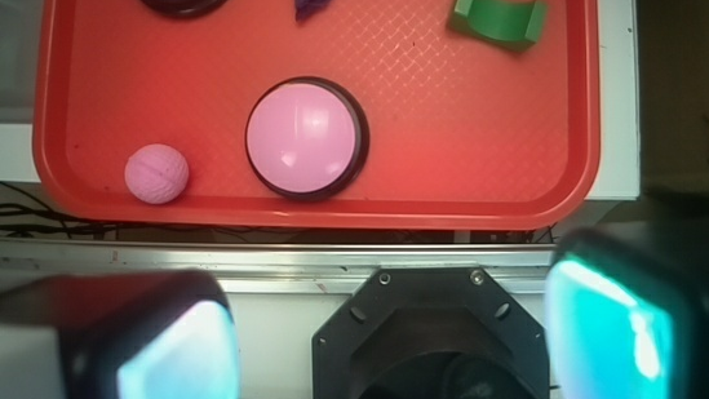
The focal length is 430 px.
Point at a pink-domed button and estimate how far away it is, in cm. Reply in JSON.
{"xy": [306, 140], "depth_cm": 27.4}
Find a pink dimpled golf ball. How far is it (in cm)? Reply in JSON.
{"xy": [158, 173], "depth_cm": 27.3}
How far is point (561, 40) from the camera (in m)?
0.312
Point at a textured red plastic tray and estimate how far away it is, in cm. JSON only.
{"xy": [426, 140], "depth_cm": 30.3}
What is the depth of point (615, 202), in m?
0.309
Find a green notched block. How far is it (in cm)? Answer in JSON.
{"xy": [496, 12], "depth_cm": 29.5}
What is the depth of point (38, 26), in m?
0.310
